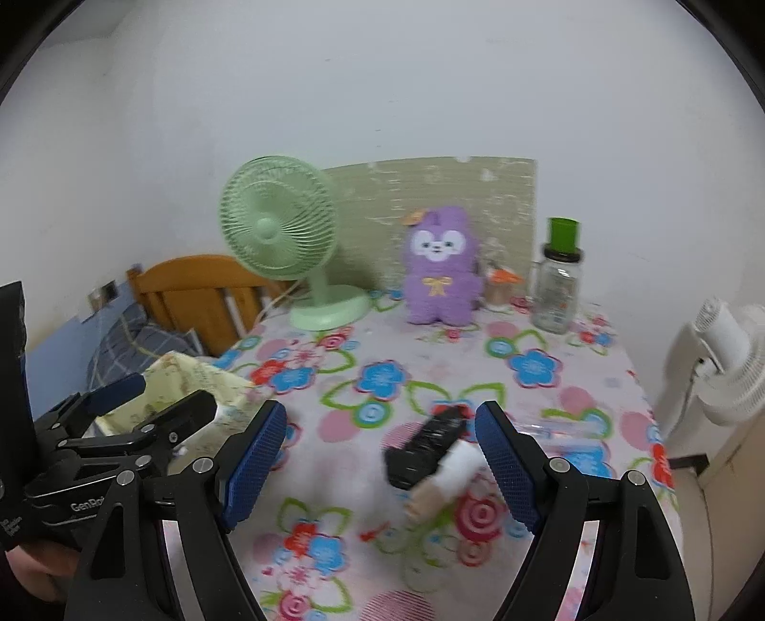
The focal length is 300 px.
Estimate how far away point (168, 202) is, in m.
0.74
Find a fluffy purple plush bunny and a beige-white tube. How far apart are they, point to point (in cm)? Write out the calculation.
Fluffy purple plush bunny: at (442, 267), depth ≈ 47.7 cm
Beige-white tube: at (442, 482), depth ≈ 22.9 cm
Difference in the image plane ≈ 24.1 cm
Depth difference = 47.7 − 22.9 = 24.8 cm
Total distance = √(difference in the image plane² + depth difference²) = √(24.1² + 24.8²) = 34.6 cm
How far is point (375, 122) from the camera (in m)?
0.48
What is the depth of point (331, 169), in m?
0.56
